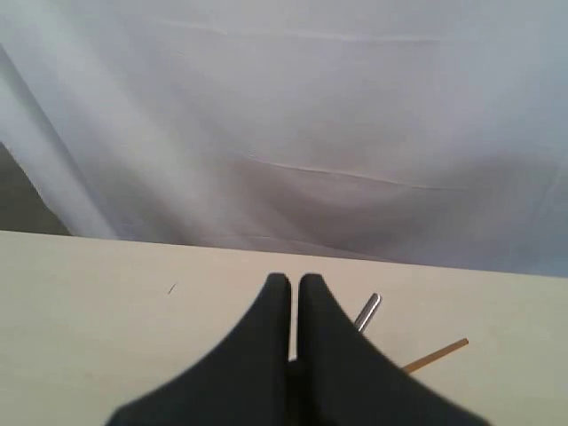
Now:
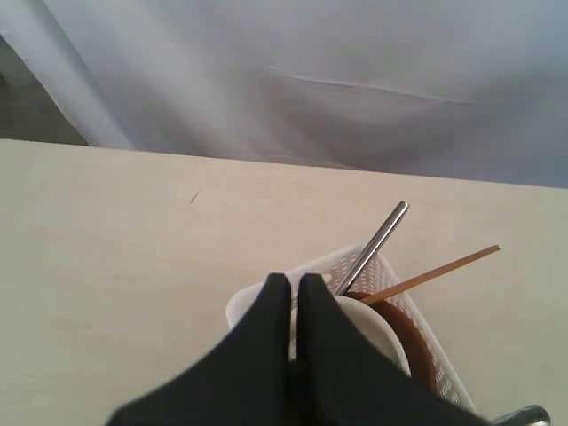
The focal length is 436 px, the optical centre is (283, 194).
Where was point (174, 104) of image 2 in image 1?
[156, 190]
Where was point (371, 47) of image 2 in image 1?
[343, 139]
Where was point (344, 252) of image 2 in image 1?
hidden
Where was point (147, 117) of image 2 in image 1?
[129, 203]
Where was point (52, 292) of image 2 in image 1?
[21, 392]
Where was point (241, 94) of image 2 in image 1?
[222, 181]
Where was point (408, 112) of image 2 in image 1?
[381, 197]
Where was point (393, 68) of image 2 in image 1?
[364, 158]
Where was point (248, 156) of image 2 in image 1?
[228, 239]
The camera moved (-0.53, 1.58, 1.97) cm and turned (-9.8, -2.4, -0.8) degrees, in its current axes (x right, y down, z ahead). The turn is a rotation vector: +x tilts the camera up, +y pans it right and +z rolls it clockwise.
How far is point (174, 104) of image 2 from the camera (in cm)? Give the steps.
In image 1: (156, 190)
Lens distortion: small
With the camera's turn undone = (156, 190) rotated by (9.8, 2.4, 0.8) degrees = (174, 113)
Disparity in y = 113 - 104 = 9 px, too small to triangulate
Depth ≈ 96.6 cm
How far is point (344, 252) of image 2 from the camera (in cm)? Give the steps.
In image 1: hidden, so can't triangulate
Depth ≈ 40.6 cm
